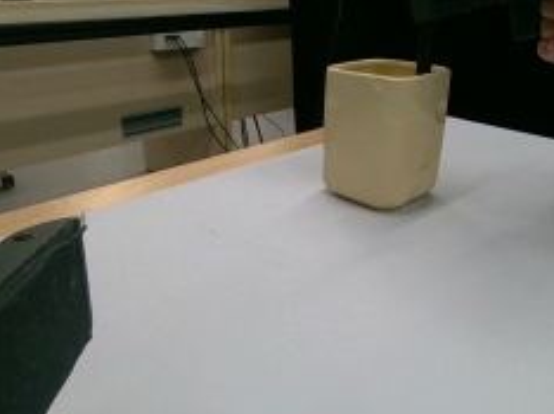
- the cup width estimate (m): 0.096
